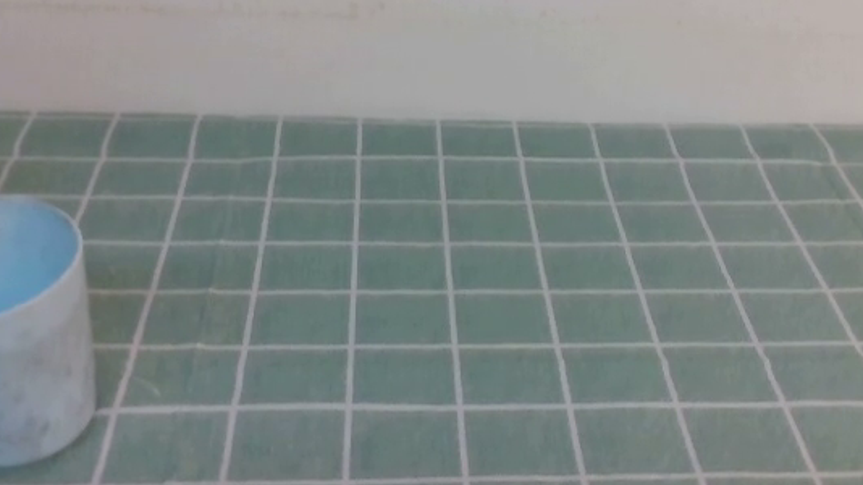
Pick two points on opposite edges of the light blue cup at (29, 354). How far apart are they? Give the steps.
Real size ≈ 9.9 cm
Opposite edges: (29, 199), (29, 461)
Size in the image = 461 − 199 = 262 px
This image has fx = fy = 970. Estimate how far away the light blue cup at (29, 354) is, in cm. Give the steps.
Depth = focal length × real size / size in the image = 970 × 9.9 / 262 = 36.7 cm
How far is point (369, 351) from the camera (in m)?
0.436
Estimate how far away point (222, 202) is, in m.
0.507
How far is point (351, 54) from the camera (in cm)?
55.6
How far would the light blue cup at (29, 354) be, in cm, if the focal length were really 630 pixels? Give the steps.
Depth = focal length × real size / size in the image = 630 × 9.9 / 262 = 23.8 cm
